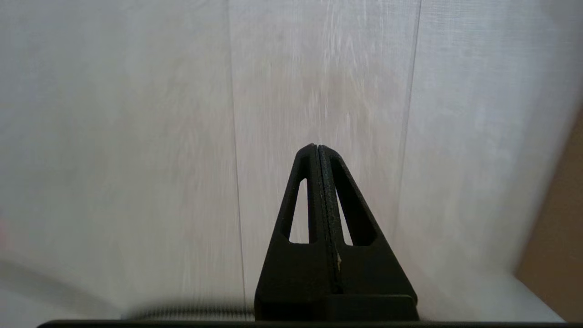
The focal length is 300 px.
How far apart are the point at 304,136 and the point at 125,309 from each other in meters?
0.373

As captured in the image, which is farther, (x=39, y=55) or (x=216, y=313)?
(x=216, y=313)

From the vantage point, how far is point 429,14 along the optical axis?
33.7 centimetres

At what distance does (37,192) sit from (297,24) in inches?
15.63

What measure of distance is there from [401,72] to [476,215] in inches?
9.02

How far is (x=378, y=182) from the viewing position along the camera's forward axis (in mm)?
396

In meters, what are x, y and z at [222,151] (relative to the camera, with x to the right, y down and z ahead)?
(-0.089, -0.020, 0.378)

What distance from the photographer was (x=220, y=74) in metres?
0.351

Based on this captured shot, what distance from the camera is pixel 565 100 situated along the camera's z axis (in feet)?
1.198

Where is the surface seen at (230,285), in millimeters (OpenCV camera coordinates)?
(-91, 173, 436)

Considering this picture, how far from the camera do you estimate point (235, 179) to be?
0.390 meters

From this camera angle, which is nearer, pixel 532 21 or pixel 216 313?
pixel 532 21

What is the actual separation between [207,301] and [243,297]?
0.055 m

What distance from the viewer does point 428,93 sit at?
0.364 meters

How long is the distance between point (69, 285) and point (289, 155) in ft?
1.235

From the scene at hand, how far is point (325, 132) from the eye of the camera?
375 millimetres

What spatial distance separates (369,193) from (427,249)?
12.8cm

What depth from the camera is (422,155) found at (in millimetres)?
386

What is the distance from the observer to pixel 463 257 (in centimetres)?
43.1

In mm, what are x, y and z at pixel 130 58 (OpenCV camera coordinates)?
(-189, -128, 343)
